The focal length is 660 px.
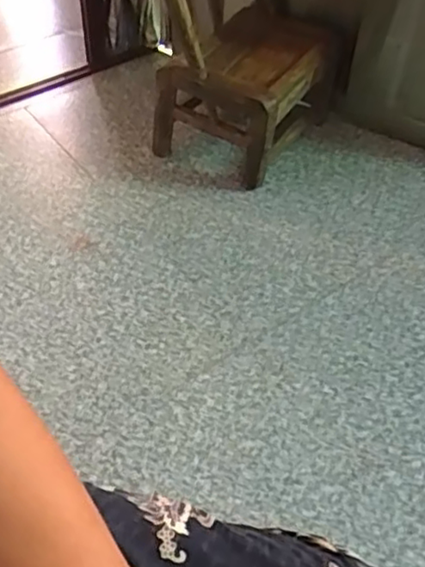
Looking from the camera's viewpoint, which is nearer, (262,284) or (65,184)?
(262,284)

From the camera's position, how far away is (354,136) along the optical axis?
4.744 feet

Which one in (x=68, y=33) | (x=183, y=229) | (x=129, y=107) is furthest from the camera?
(x=68, y=33)

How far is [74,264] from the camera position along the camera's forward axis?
1.140 m

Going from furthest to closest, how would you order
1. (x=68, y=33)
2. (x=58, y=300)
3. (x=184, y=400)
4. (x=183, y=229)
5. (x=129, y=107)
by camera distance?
(x=68, y=33), (x=129, y=107), (x=183, y=229), (x=58, y=300), (x=184, y=400)

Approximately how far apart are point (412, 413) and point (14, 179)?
0.825 meters

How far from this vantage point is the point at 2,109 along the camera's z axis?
1396 mm

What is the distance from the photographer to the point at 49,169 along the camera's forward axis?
1.300 metres

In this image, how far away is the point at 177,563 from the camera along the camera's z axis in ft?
1.373

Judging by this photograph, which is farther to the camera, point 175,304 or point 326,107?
point 326,107

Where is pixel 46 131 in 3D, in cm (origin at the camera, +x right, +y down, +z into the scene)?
(-35.5, -32.6, 138.4)

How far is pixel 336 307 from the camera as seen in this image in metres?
1.120

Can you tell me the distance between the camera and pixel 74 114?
1.404 metres

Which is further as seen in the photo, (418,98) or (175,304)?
(418,98)

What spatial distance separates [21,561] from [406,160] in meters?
1.283

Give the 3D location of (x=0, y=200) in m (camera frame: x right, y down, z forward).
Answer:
(-0.402, -0.156, 1.230)

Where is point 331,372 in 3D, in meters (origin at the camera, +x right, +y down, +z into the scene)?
(0.182, 0.134, 1.038)

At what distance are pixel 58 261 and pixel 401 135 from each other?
770 mm

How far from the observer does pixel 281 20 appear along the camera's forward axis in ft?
4.394

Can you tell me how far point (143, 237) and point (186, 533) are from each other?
79.4 cm

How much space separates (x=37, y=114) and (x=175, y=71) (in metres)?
0.419

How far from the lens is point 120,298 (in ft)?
3.608

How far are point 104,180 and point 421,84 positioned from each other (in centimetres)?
65.5
